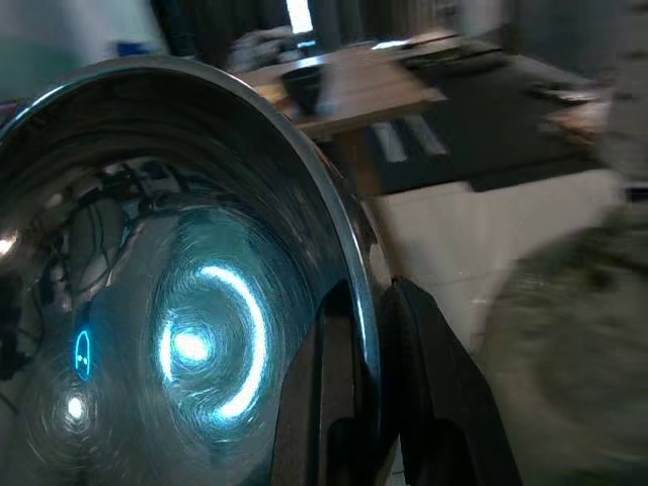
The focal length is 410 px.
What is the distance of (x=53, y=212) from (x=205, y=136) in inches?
3.15

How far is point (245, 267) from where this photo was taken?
0.453 feet

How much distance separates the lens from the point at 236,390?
131 millimetres

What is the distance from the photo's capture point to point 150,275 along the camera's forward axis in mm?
155

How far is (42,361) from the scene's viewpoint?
154mm

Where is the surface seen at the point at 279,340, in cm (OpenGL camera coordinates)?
(-1.5, -3.2, -12.8)

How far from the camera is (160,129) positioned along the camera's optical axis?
134 mm

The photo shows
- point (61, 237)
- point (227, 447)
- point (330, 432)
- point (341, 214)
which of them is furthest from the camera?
point (61, 237)

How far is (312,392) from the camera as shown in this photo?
0.069 meters

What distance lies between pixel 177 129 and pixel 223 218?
3.3cm

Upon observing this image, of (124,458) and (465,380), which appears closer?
(465,380)

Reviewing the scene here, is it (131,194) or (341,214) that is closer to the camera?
(341,214)

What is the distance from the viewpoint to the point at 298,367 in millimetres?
75

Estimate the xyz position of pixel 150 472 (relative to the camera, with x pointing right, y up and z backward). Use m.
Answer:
(-0.059, -0.078, -0.136)

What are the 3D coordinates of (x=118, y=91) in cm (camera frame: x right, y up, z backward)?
(-6.3, 4.5, -12.2)

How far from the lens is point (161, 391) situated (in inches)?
5.64

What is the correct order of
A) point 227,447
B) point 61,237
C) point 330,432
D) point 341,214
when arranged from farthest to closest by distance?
point 61,237
point 227,447
point 341,214
point 330,432

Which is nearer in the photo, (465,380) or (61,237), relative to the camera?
(465,380)

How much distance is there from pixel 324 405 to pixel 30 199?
15.2 cm

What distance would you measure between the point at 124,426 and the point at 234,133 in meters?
0.111

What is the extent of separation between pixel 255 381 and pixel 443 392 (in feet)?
0.254

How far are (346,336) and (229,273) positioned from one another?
7.3 centimetres

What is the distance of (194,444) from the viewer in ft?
0.439
